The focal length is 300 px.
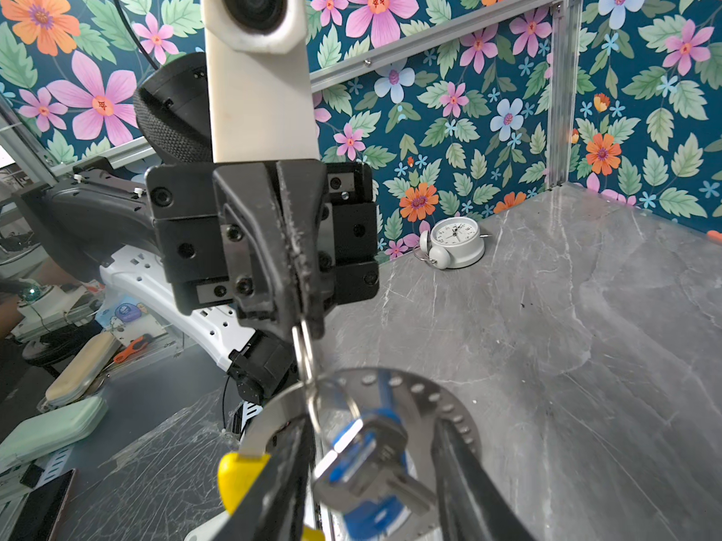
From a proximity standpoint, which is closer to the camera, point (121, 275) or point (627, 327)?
point (121, 275)

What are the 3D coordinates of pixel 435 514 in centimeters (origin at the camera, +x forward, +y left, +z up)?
(6.5, -1.6, -4.8)

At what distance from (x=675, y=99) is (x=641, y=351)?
425mm

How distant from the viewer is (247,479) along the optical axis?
0.07 metres

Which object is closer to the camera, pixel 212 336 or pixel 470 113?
pixel 212 336

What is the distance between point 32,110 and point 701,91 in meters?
1.08

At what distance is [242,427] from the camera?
1.632 ft

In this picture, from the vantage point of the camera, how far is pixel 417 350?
515 millimetres

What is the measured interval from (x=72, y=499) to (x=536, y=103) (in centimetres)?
114.2

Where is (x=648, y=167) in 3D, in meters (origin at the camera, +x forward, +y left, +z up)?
(0.579, -0.569, 0.191)

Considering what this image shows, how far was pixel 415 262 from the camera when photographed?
69.2 centimetres

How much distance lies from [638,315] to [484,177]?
1.463ft

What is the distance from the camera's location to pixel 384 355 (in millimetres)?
529

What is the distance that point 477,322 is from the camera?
0.52 meters

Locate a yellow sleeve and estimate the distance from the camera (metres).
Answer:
(238, 472), 0.074 metres

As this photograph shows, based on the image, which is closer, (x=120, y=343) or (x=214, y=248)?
(x=214, y=248)

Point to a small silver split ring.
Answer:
(303, 346)

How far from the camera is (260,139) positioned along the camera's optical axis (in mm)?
138

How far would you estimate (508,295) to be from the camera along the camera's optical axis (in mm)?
541
